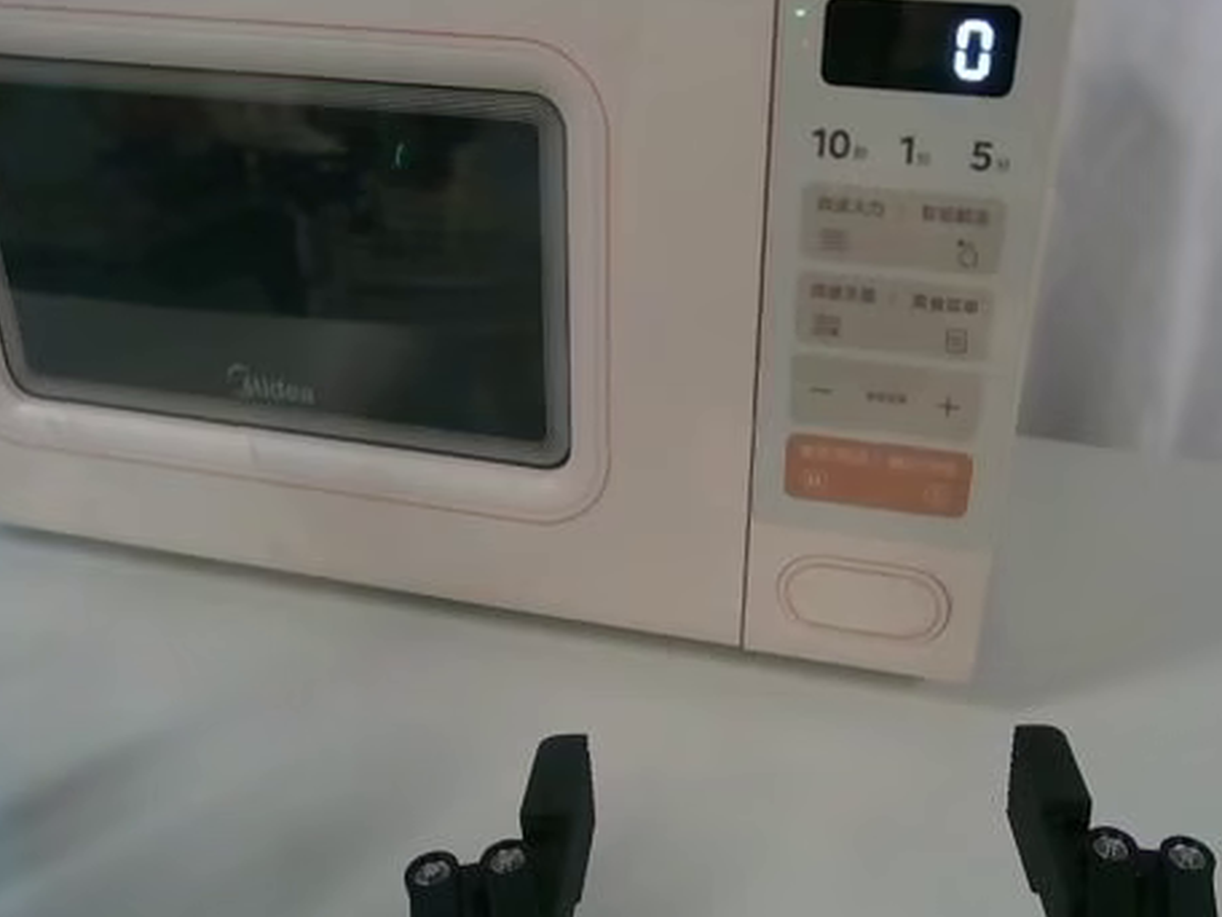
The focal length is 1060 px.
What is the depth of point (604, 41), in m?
0.304
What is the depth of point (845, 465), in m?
0.337
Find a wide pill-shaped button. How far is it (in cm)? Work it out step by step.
Pixel: (866, 596)
Edge pixels: (778, 585), (950, 612)
Span in pixels = √((950 − 778)² + (612 − 585)²) = 174 px
Physical span ≈ 5.8 cm
Distance from the camera = focal length × physical span ÷ span in pixels = 1060 × 5.8 ÷ 174 = 35.3 cm
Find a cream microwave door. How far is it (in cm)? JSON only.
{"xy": [261, 258], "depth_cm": 35.8}
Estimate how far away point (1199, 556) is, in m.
0.475
